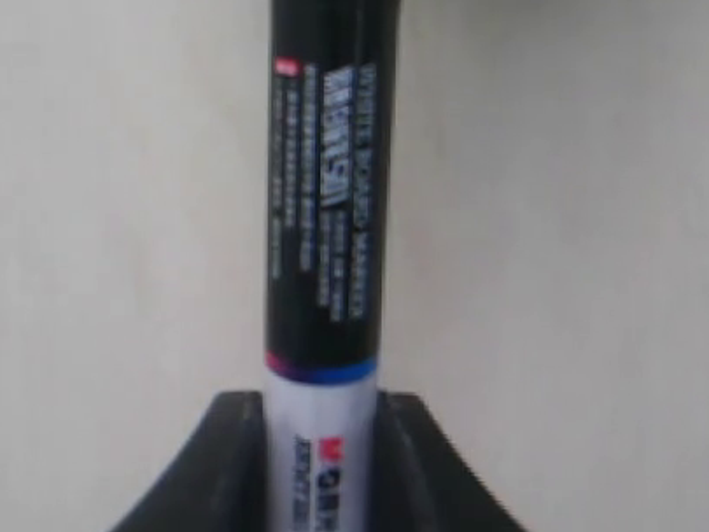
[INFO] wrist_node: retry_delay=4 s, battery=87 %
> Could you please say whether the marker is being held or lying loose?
The marker is being held between the gripper's two dark fingers.
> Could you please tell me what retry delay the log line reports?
The log line reports a retry delay of 4 s.
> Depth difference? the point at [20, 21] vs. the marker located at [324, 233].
2.4 in.
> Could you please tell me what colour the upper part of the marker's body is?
Black
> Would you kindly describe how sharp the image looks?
Blurry and soft
